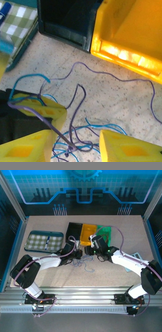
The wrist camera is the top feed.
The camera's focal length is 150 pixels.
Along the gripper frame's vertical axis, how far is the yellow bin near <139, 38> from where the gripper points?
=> In the tool frame, the up-or-down offset from the tool line to the yellow bin near <139, 38> is 0.034 meters up.
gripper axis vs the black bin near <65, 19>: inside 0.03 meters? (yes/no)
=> no
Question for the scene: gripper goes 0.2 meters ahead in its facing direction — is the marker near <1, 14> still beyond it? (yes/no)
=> yes
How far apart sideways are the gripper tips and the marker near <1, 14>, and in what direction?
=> The left/right gap between the gripper fingers and the marker near <1, 14> measures 0.181 meters left.
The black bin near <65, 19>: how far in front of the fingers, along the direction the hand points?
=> Along the gripper's pointing direction, the black bin near <65, 19> lies ahead of the fingertips by 0.267 meters.
